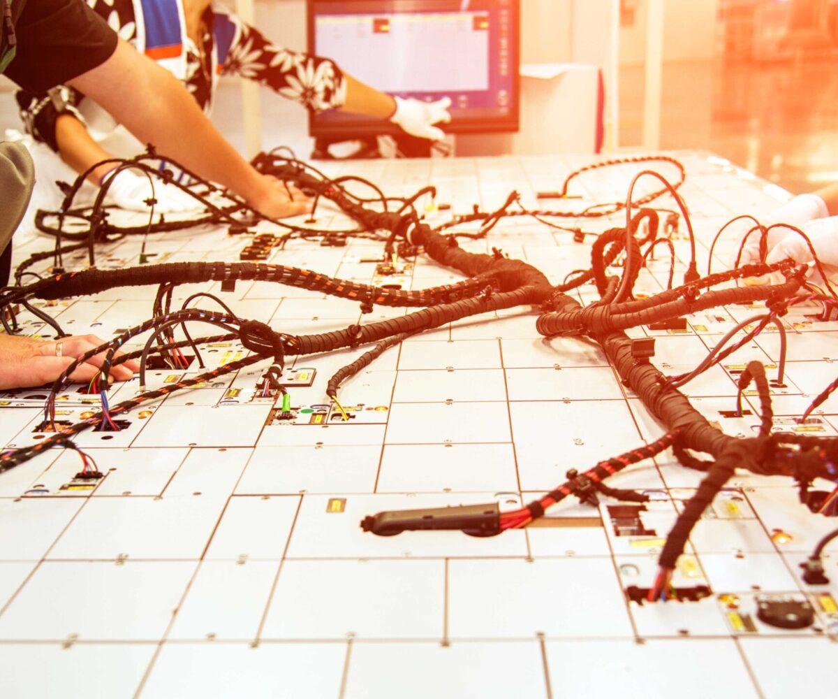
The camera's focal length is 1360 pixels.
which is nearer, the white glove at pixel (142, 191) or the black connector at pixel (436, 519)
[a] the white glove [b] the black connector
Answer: [b]
